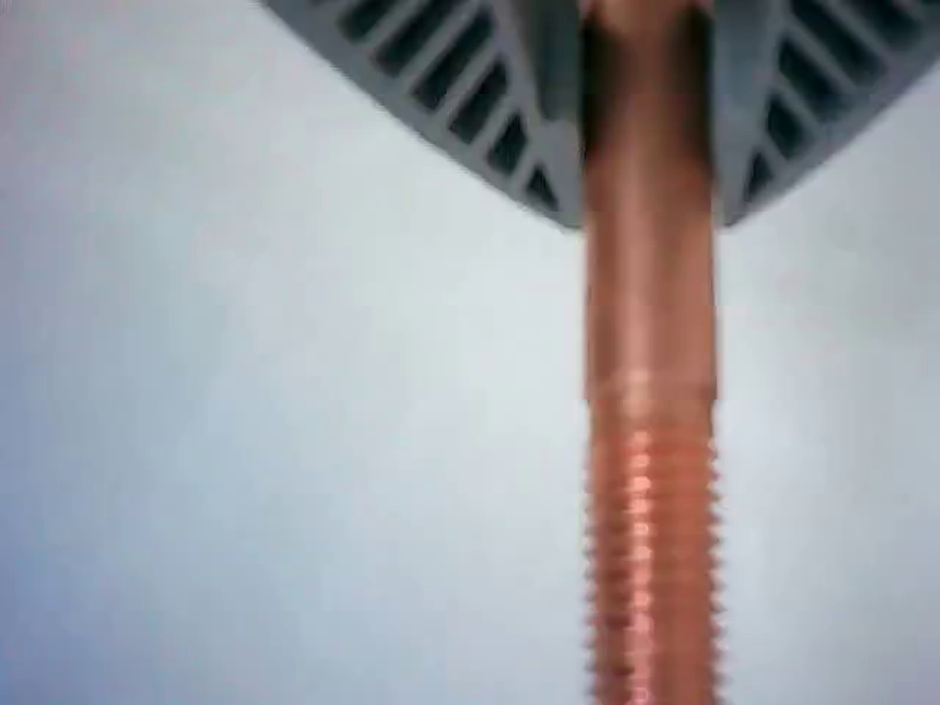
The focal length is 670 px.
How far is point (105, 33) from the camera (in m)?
0.130
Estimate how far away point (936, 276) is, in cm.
16.3
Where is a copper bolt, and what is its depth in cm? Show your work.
Position in the image: (651, 385)
Edges: (587, 352), (714, 352)
Span in pixels = 714 - 587 = 127 px
Physical span ≈ 1.5 cm
Depth = focal length × physical span / span in pixels = 670 × 1.5 / 127 = 7.9 cm
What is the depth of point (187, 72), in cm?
13.5
